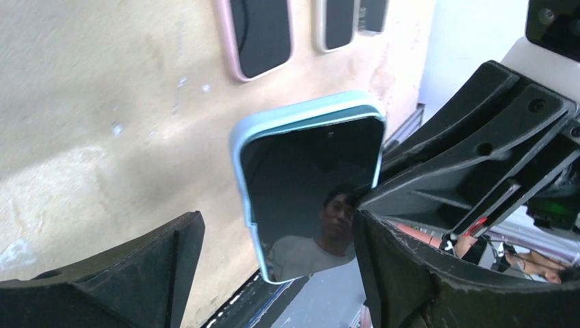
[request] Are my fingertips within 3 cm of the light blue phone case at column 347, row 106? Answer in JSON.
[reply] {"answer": false}
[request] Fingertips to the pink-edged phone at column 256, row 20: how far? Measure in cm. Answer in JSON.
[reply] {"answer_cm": 16.3}
